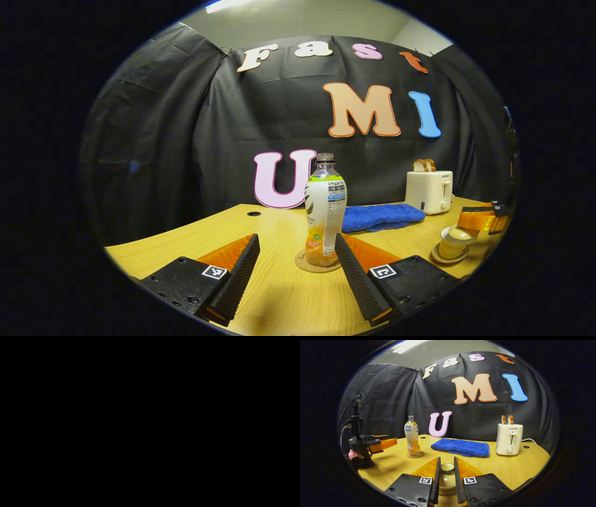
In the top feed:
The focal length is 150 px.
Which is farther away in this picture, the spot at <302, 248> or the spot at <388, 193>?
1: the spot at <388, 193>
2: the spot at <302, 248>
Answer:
1
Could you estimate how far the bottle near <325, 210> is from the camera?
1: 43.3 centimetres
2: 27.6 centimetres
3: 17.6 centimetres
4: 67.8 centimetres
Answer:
3
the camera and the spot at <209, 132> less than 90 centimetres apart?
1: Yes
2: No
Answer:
1
